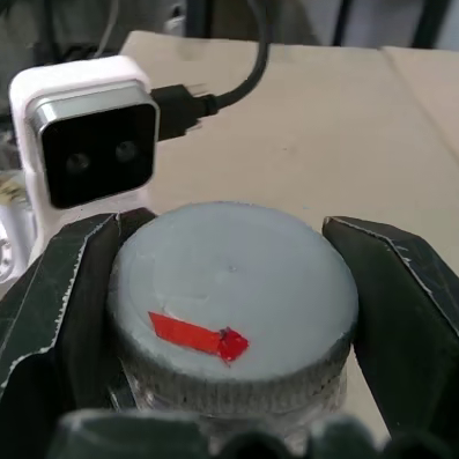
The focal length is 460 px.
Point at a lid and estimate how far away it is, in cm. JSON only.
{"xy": [232, 301], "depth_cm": 7.7}
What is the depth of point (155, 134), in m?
0.162
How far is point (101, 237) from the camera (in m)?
0.084
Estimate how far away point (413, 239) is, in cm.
7.7
